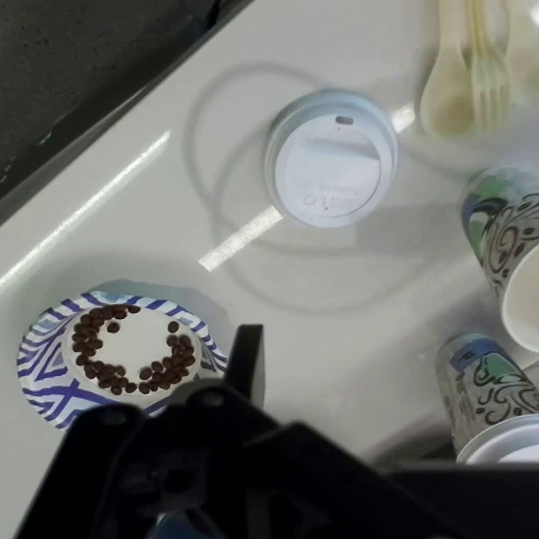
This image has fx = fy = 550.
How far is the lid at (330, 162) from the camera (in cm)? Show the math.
Physical size ~ 8.7 cm
Endpoints: (321, 227), (341, 90)
Size in the image = sqrt((341 - 321)**2 + (227 - 90)**2) = 138 px
Distance from the camera = focal length * physical size / size in the image = 550 * 8.7 / 138 = 34.7 cm
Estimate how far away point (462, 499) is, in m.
0.088
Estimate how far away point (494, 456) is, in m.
0.347
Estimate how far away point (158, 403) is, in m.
0.449
